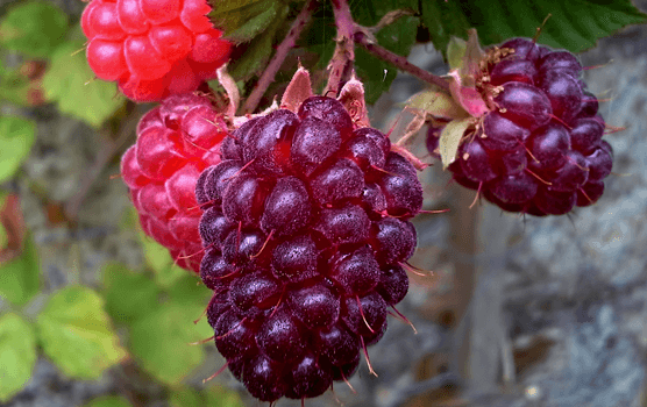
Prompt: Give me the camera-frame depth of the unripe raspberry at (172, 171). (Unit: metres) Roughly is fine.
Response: About 0.11 m from the camera.

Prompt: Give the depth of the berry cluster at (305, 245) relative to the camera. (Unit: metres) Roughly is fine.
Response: Close to 0.09 m.

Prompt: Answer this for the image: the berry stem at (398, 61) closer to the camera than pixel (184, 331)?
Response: Yes.

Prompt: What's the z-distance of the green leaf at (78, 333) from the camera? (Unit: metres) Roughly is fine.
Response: It's roughly 0.21 m from the lens.

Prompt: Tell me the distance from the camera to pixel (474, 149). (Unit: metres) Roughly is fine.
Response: Estimated at 0.11 m.

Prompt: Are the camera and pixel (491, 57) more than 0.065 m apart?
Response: Yes.

